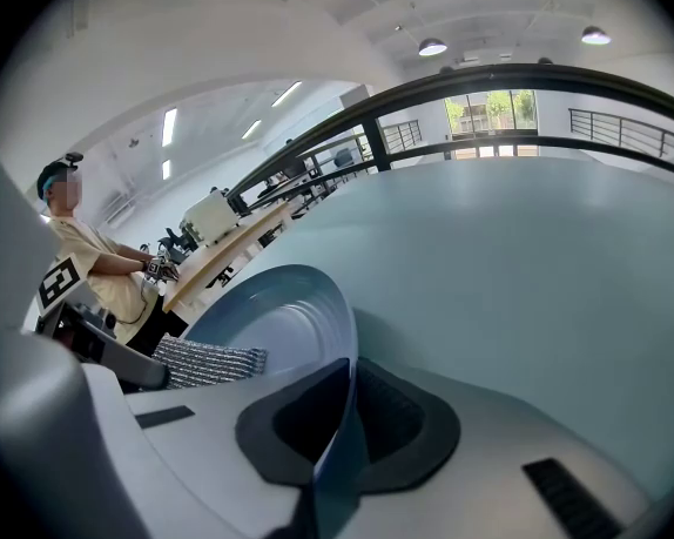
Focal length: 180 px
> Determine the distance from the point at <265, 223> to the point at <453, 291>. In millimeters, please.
937 millimeters.
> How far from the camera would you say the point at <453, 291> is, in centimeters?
13.5 centimeters.
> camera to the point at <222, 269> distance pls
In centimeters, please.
75.6 centimeters.
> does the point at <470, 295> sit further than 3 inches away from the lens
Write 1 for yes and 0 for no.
1
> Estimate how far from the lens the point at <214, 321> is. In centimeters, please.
21.2 centimeters.
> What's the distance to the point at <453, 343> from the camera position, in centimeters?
10.4 centimeters.
